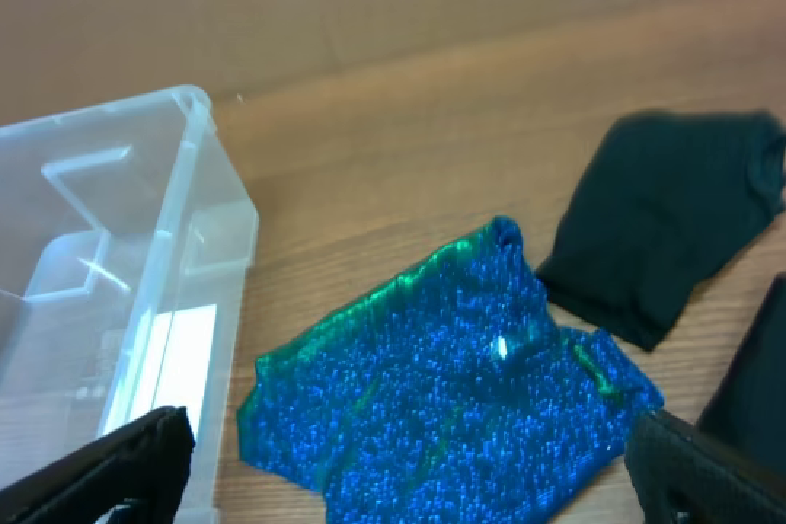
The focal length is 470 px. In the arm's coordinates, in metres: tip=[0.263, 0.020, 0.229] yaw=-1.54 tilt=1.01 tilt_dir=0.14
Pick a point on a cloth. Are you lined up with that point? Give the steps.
Cloth: at (677, 198)
Where the gripper would land if lowered straight down: (480, 521)
Gap right in the image ≈ 0.166 m
Gap up in the image ≈ 0.211 m
Image right, in the arm's axes = (cos(yaw), sin(yaw)) = (cos(-1.54), sin(-1.54)) = (0.031, -1.000)
Image up, in the arm's axes = (-sin(yaw), cos(yaw)) = (1.000, 0.031)
Move = gap right · image right + gap up · image up = 0.166 · (0.031, -1.000) + 0.211 · (1.000, 0.031) = (0.216, -0.159) m
Goal = tip + move = (0.263, 0.020) + (0.216, -0.159) = (0.479, -0.139) m
Length of the move = √(0.216² + (-0.159)²) = 0.268 m
Lined up (within 0.02 m)? 0.268 ≥ 0.02, so no
